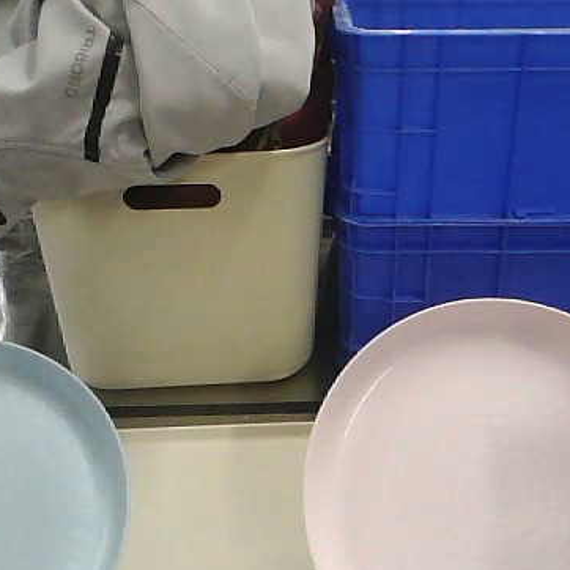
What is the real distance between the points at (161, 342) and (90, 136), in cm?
23.5
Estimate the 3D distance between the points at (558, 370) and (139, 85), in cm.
30.7
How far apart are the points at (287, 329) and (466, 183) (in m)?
0.20
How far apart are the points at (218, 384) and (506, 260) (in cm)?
28.3
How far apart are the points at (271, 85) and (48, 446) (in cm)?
27.5
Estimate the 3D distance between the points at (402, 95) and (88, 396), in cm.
33.2
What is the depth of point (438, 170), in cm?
64.0
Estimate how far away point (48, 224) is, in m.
0.64
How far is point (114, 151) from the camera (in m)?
0.51
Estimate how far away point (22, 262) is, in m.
0.96
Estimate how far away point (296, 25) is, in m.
0.56
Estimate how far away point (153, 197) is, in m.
0.63
